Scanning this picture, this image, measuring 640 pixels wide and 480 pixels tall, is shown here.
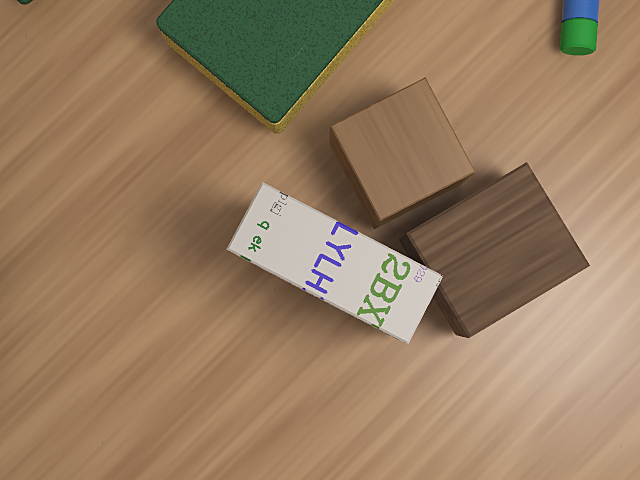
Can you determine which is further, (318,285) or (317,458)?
(317,458)

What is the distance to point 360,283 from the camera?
0.34 m

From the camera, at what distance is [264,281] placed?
0.43 metres

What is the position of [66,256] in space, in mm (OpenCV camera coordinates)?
(-115, 7, 429)

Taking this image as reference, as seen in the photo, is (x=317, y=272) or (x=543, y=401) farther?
(x=543, y=401)

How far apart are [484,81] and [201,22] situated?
0.431 feet

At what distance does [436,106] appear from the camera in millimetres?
388

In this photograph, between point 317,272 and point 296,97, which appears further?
point 296,97

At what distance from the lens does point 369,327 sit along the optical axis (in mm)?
426

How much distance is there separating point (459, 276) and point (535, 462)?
0.10m

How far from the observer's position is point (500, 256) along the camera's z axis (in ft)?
1.27

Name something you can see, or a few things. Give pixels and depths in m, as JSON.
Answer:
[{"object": "block", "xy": [495, 251], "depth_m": 0.387}]

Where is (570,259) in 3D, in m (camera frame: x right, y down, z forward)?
(0.103, 0.008, 0.387)

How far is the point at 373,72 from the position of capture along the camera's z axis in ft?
1.43

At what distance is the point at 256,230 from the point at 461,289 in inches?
3.72

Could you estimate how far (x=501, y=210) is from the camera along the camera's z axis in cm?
38.9

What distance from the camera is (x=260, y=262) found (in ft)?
1.12

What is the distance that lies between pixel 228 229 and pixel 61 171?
0.266 feet
